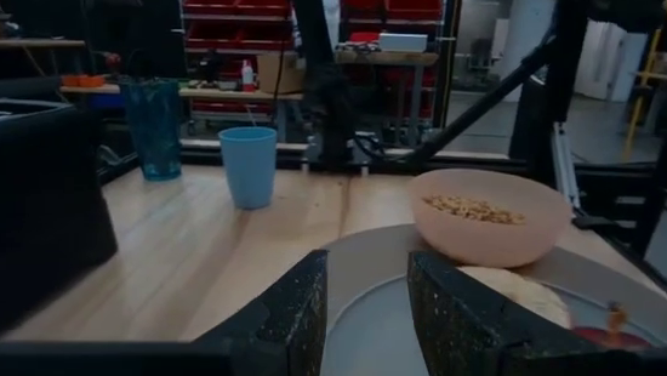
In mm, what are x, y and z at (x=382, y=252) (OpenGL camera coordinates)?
(55, -73, -440)

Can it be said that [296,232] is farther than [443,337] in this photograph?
Yes

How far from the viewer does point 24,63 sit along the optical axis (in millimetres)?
3435

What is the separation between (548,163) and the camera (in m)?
0.654

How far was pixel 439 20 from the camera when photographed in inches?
135.25

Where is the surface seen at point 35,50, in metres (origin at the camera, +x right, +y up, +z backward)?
(-2.529, 1.168, -3.386)

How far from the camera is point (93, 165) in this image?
39.5 centimetres

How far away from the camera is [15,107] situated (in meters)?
0.388

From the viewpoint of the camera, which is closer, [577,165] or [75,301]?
[75,301]

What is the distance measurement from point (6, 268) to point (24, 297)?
3.2 cm

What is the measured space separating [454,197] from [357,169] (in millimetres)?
248

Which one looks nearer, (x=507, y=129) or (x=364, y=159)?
(x=364, y=159)

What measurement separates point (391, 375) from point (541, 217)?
280 millimetres

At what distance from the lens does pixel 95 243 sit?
40.0cm

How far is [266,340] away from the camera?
5.9 cm

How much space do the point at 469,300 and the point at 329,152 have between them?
25.46 inches

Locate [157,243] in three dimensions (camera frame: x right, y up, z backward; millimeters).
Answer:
(-205, -64, -456)

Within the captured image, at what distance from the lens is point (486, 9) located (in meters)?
4.941

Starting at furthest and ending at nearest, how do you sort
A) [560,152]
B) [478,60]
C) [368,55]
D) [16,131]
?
[478,60] → [368,55] → [560,152] → [16,131]

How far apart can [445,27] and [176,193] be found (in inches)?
138.85

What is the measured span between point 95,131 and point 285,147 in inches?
17.34

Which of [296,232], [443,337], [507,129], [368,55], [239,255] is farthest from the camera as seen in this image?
[507,129]

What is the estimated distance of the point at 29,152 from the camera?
1.069ft
